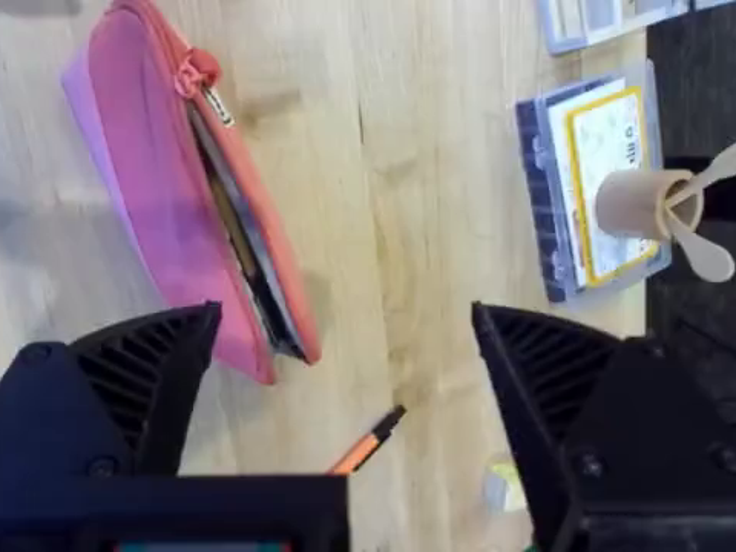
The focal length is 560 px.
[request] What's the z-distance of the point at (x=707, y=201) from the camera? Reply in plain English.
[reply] Its depth is about 136.3 centimeters.
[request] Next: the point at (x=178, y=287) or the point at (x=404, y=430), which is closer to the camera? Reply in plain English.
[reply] Looks like the point at (x=178, y=287).
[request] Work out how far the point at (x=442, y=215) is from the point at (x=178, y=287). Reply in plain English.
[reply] They're about 22.9 centimeters apart.
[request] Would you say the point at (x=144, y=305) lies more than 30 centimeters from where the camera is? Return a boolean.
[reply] True
